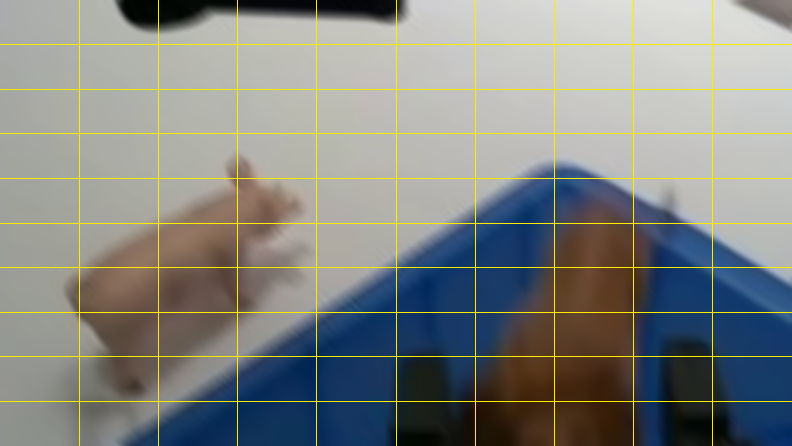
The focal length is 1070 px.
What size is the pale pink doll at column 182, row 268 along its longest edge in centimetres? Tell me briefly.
Somewhere around 8.7 cm.

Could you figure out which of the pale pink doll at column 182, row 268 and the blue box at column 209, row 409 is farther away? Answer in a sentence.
The pale pink doll is deeper.

